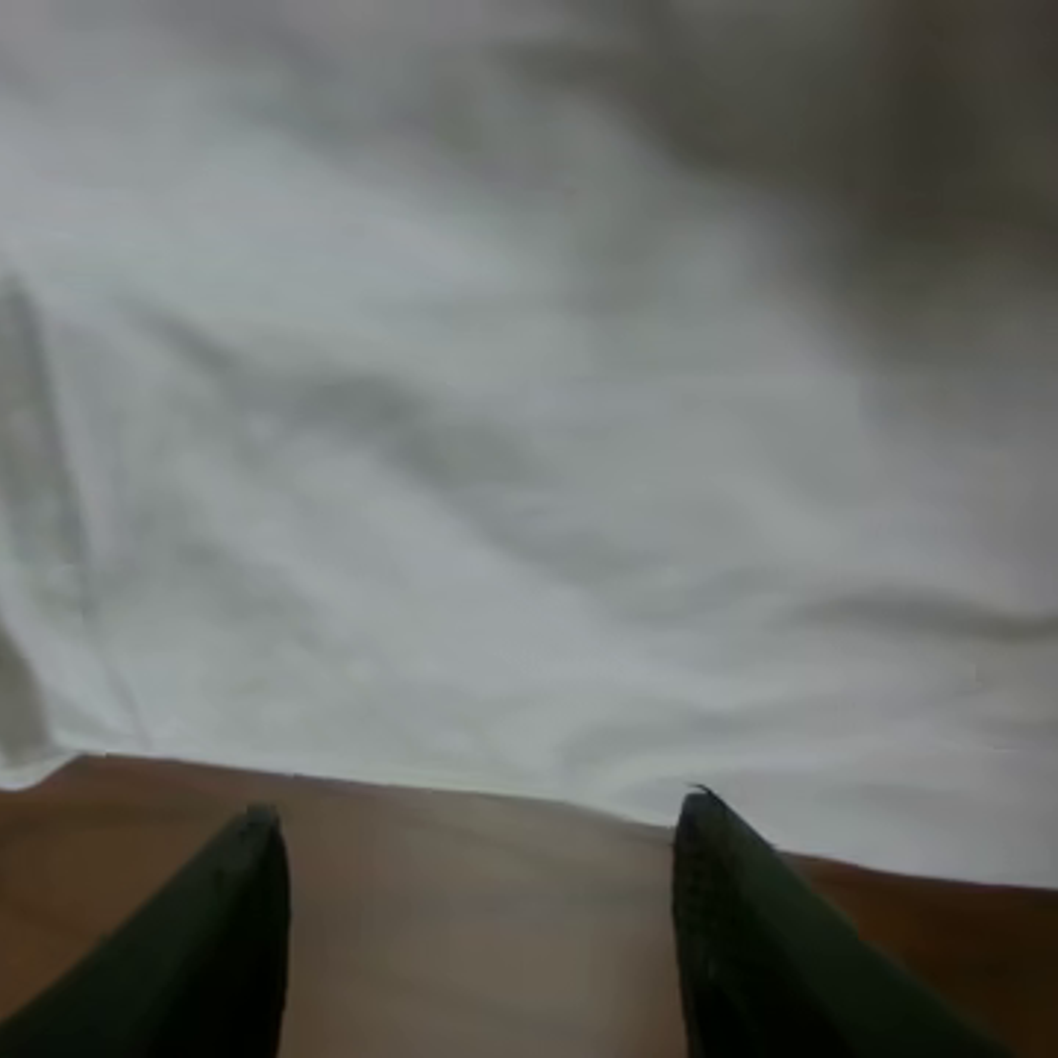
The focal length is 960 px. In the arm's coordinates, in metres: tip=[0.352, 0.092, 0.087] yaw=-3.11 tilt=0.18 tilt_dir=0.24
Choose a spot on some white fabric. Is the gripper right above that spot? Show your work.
White fabric: at (589, 401)
Spot straight below the gripper: (568, 476)
Offset right in the image ≈ 0.003 m
Offset up in the image ≈ 0.016 m
Image right, in the arm's axes = (cos(yaw), sin(yaw)) = (cos(-3.11), sin(-3.11)) = (-1.000, -0.032)
Image up, in the arm's axes = (-sin(yaw), cos(yaw)) = (0.032, -1.000)
Move = offset right × image right + offset up × image up = 0.003 × (-1.000, -0.032) + 0.016 × (0.032, -1.000) = (-0.002, -0.016) m
New position = tip + move = (0.352, 0.092) + (-0.002, -0.016) = (0.350, 0.076) m
Length of the move = √((-0.002)² + (-0.016)²) = 0.016 m
Lined up (within 0.02 m)? 0.016 < 0.02, so yes
